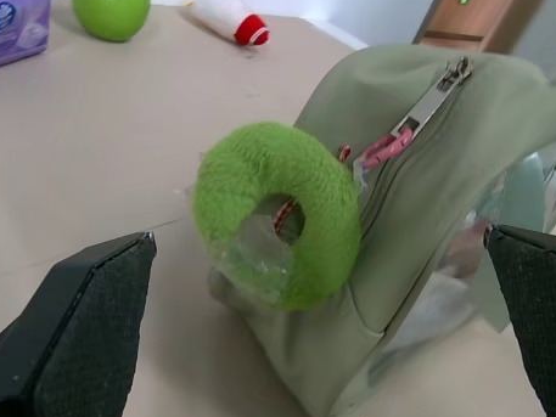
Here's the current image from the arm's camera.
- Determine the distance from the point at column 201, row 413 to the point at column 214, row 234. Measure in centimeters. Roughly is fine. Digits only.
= 8
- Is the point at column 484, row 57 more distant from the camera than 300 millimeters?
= No
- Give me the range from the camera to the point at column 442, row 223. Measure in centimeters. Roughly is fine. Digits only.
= 16
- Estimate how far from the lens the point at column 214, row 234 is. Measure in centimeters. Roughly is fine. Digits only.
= 18
